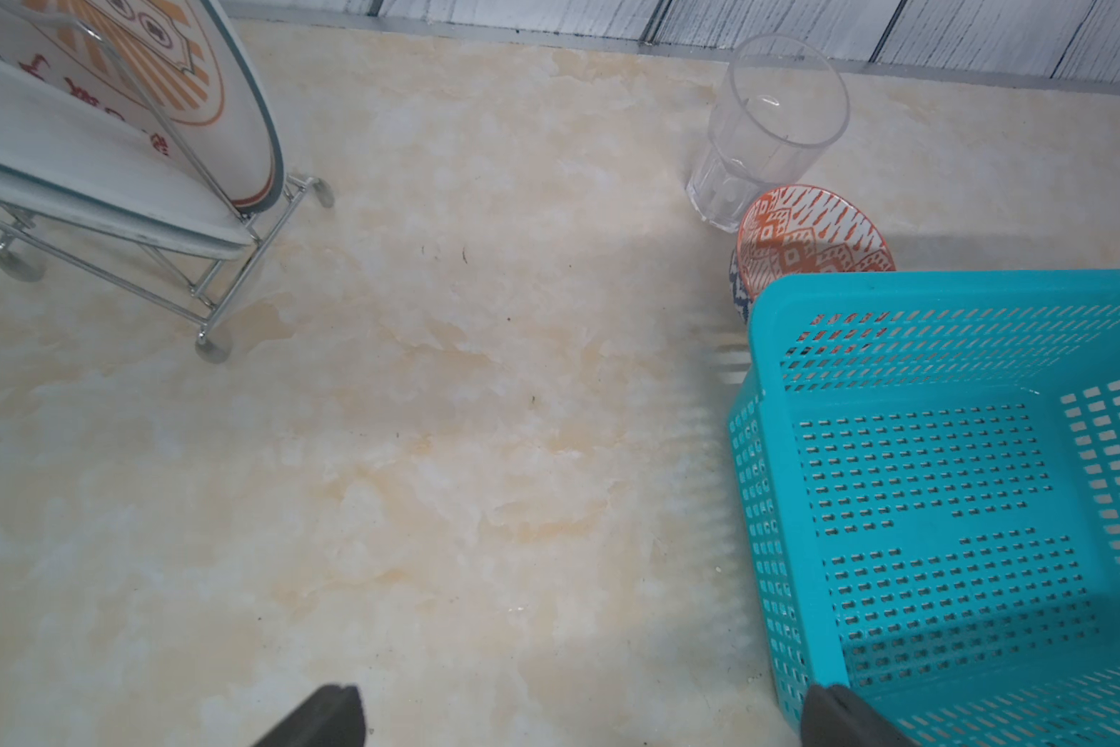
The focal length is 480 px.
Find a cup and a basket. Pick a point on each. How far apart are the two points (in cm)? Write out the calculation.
Cup: at (754, 126), depth: about 28.9 cm
Basket: at (982, 432), depth: about 36.6 cm
Gap across the image: about 26.8 cm
Depth gap = 36.6 - 28.9 = 7.7 cm
Straight-line distance = sqrt(gap across the image^2 + depth gap^2) = sqrt(26.8^2 + 7.7^2) = 27.9 cm
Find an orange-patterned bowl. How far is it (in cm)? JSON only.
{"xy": [801, 233], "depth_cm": 33.5}
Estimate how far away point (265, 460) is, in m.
0.272
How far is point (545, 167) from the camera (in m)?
0.357
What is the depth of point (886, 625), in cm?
31.4
